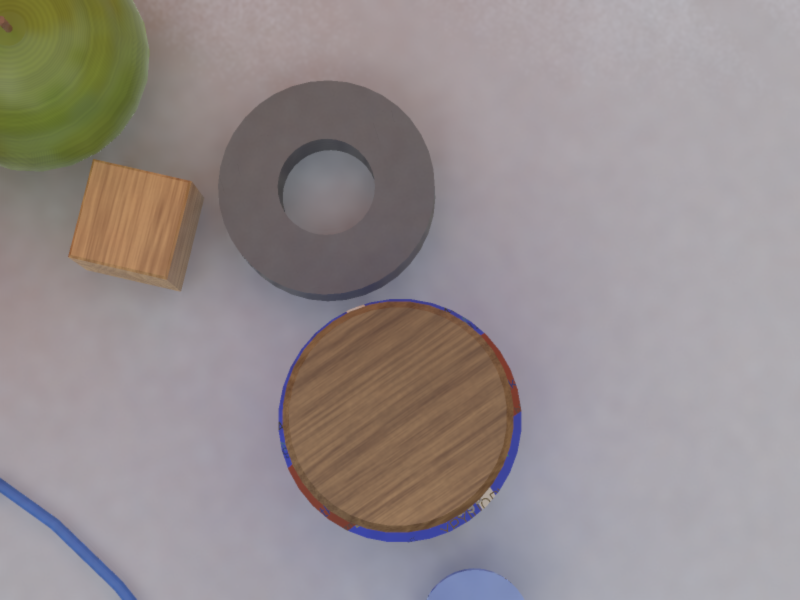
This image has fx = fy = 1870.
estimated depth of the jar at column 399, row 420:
0.520 meters
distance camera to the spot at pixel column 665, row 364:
0.622 meters
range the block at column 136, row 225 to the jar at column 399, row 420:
0.129 meters
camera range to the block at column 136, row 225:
0.599 meters
